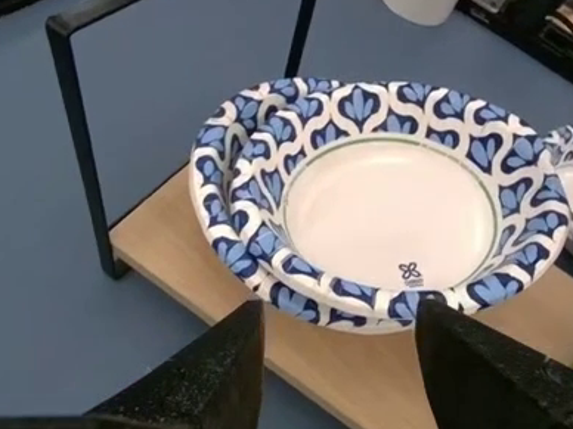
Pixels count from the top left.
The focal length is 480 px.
In terms of distance to the camera, between the spot at (31, 255) and the spot at (16, 65) the larger belongs to the spot at (16, 65).
Between the spot at (154, 61) and the spot at (83, 342), the one more in the foreground is the spot at (83, 342).
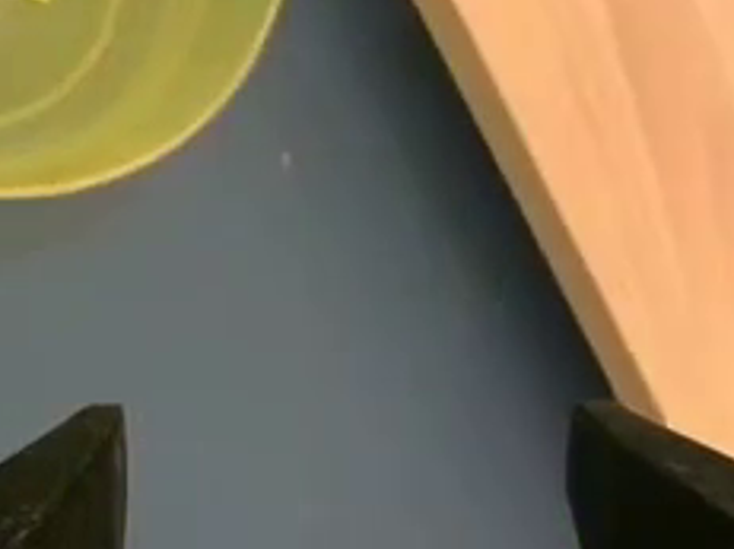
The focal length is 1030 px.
Between the spot at (77, 236) and the spot at (589, 531), the one more in the foreground is the spot at (589, 531).
